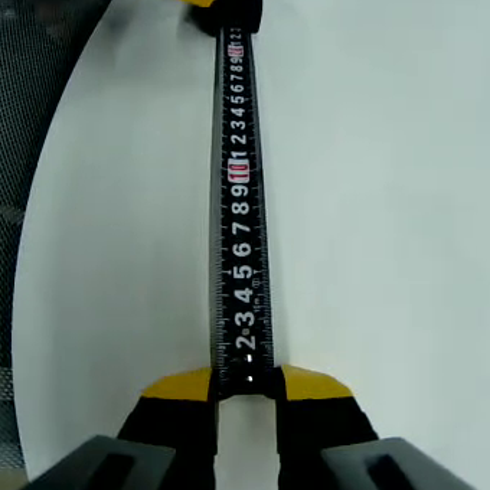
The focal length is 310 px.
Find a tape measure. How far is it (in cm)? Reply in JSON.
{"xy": [242, 336], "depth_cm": 11.6}
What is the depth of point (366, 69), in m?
0.189
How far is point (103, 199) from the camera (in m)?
0.160
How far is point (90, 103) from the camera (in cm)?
18.9
